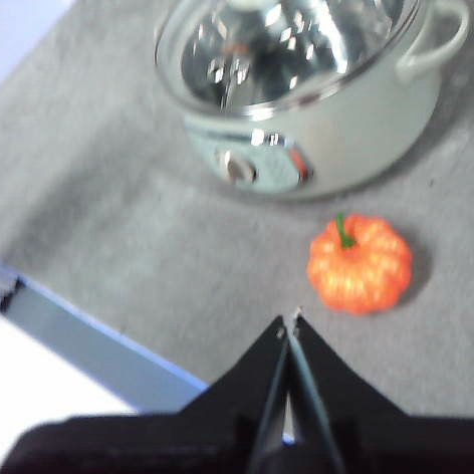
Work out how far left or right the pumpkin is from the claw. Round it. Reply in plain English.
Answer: The off-center distance of the pumpkin from the gripper centerline is 5 centimetres to the right.
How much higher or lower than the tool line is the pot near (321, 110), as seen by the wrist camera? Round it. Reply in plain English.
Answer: The up/down move of the end effector in its own frame that lines it up with the pot is 4 centimetres up.
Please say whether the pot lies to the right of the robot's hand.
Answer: Yep
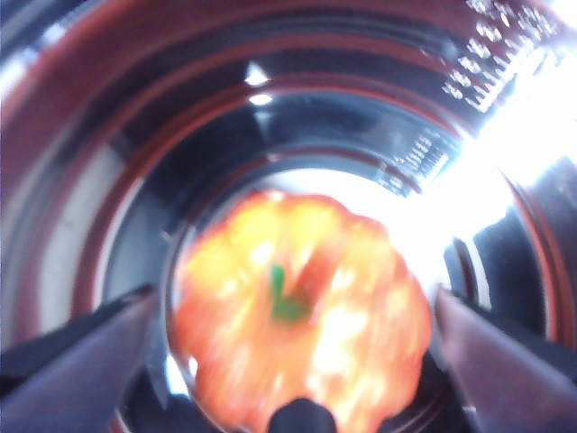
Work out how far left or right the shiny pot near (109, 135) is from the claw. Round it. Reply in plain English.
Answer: The off-center distance of the shiny pot near (109, 135) from the gripper centerline is 8 centimetres to the left.
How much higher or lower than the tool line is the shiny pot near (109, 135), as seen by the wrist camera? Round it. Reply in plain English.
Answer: The up/down move of the end effector in its own frame that lines it up with the shiny pot near (109, 135) is 4 centimetres up.
